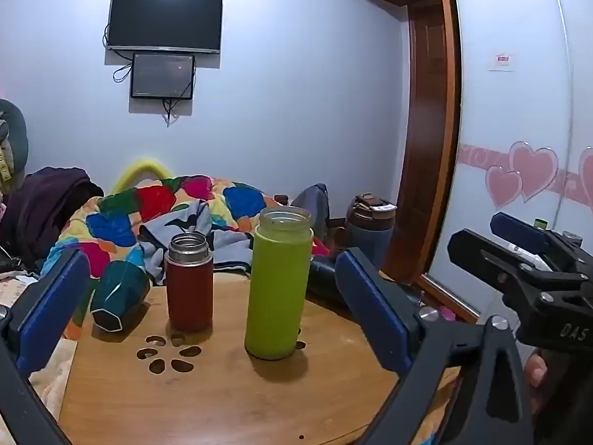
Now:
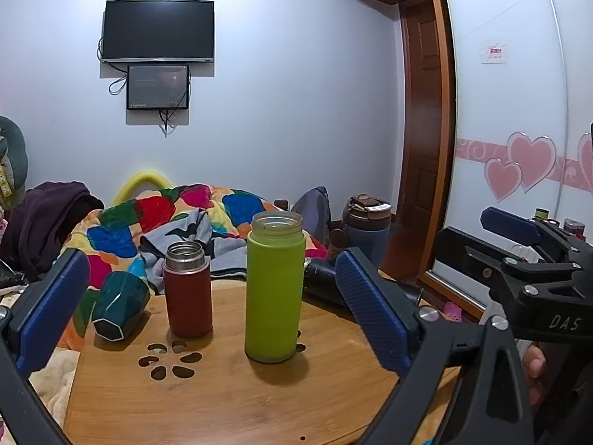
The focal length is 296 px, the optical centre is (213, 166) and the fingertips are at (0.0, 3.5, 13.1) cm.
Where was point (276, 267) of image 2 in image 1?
[282, 262]
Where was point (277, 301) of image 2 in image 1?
[280, 297]
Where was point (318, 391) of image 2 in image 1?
[317, 390]
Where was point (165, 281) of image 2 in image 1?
[165, 273]
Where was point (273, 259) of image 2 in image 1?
[279, 255]
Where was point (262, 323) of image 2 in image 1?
[264, 319]
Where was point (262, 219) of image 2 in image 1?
[270, 214]
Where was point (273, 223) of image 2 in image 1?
[281, 218]
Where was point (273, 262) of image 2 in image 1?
[279, 257]
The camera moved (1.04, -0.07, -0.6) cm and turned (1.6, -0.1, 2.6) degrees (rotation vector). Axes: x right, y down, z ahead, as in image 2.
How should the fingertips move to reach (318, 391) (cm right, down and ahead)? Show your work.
In image 1: (317, 390)
Lens distortion: too large to triangulate
Depth ≈ 23.7 cm
Right of the camera ≈ 11.4 cm
Down from the camera ≈ 24.4 cm
Offset = (right, down, depth) − fingertips = (11.4, 24.4, 23.7) − (0.0, 3.5, 13.1) = (11.4, 20.9, 10.6) cm
Would closing now pinch that exact spot? no
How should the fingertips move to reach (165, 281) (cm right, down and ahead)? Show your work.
In image 1: (165, 273)
Lens distortion: small
Without the rotation = (165, 273) rotated by (-1.6, 0.1, -2.6) degrees = (170, 284)
Parallax in x = 170 − 165 = 5 px, too small to triangulate
Depth ≈ 34.5 cm
Right of the camera ≈ -6.0 cm
Down from the camera ≈ 14.3 cm
Offset = (right, down, depth) − fingertips = (-6.0, 14.3, 34.5) − (0.0, 3.5, 13.1) = (-6.0, 10.8, 21.4) cm
Would closing now pinch that exact spot? no
